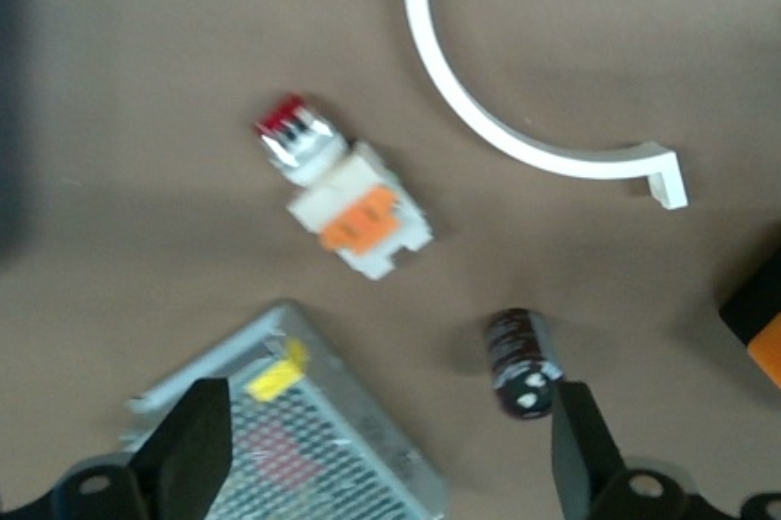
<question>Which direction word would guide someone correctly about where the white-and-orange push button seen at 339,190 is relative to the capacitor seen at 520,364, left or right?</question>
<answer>left</answer>
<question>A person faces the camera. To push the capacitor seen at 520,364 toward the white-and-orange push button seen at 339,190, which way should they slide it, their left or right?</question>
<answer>right</answer>
